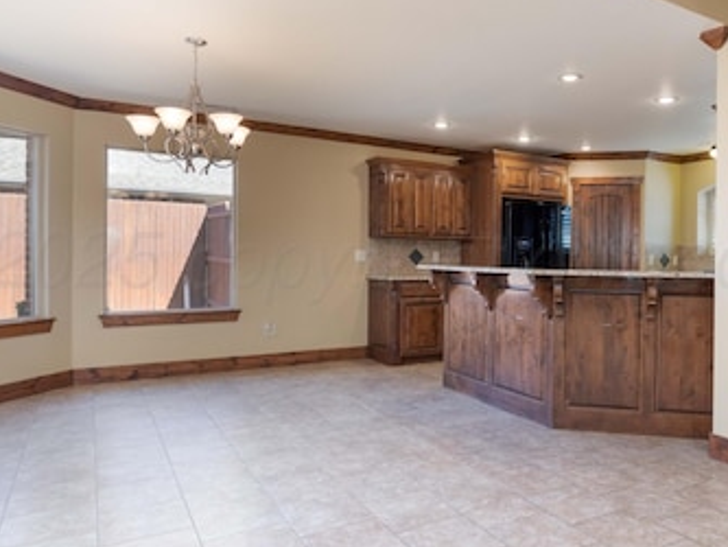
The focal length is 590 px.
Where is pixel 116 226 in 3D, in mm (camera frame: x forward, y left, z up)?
(6177, 2215, 445)

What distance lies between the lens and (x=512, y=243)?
7183 millimetres

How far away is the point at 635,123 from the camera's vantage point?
5.79 metres

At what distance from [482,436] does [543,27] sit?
2.63 metres

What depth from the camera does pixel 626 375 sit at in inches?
146

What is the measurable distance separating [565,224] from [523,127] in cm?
200

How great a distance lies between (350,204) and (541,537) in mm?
5012

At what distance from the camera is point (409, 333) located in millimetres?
6521

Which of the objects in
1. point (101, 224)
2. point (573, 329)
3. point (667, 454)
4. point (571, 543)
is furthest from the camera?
point (101, 224)

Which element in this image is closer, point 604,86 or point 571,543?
point 571,543

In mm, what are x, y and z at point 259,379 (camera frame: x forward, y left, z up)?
(6014, 923, -1013)

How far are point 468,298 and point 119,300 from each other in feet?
11.0

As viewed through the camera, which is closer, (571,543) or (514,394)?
(571,543)

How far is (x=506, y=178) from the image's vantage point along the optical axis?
708 cm

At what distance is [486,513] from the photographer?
271 centimetres

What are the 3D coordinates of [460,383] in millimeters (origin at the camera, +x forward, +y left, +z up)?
(5155, -880, -973)

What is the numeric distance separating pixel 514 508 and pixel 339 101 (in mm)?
3951

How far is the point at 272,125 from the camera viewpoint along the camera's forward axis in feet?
21.5

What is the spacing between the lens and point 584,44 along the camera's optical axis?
362cm

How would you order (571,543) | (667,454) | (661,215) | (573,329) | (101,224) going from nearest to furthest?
(571,543) → (667,454) → (573,329) → (101,224) → (661,215)

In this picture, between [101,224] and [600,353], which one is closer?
[600,353]

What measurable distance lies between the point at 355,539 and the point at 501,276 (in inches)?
96.9

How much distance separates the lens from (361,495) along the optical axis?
119 inches
